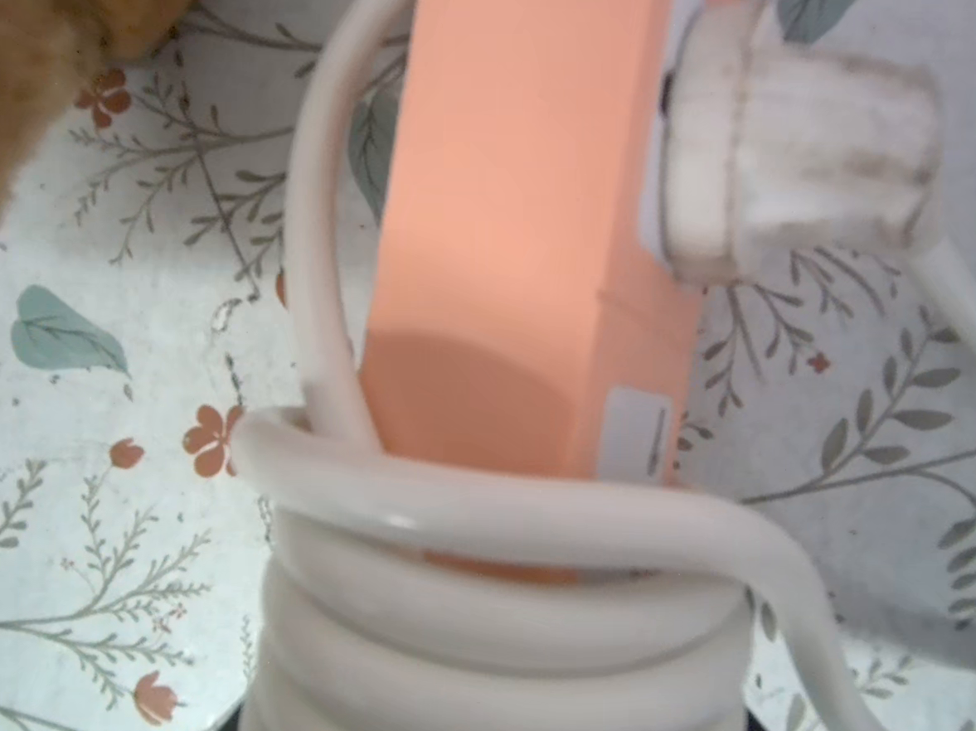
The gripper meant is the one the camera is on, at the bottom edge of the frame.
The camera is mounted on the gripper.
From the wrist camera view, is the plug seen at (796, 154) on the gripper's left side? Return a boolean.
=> false
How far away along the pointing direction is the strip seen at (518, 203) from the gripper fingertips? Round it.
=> For the fingertips to be even with the strip seen at (518, 203), the arm must advance 0.01 m.
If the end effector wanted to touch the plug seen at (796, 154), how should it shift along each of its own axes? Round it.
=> In gripper coordinates, the offset from the fingertips to the plug seen at (796, 154) is 0.04 m to the right, 0.08 m up and 0.01 m forward.
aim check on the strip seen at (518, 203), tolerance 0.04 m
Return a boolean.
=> false
